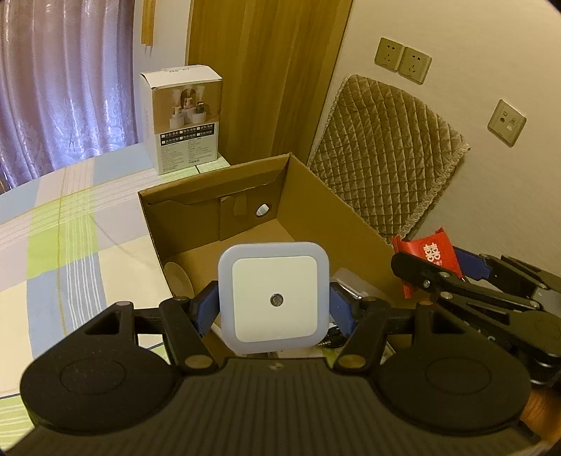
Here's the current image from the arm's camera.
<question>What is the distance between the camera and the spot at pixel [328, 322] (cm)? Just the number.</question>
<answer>14.2</answer>
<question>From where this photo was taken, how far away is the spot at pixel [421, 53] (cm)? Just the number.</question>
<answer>51.0</answer>
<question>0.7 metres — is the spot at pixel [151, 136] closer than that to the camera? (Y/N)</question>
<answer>Y</answer>
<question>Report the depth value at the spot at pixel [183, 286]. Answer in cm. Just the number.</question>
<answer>31.7</answer>
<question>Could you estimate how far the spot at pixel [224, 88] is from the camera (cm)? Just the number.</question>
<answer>58.9</answer>
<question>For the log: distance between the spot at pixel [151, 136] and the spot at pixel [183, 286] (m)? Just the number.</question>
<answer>0.293</answer>
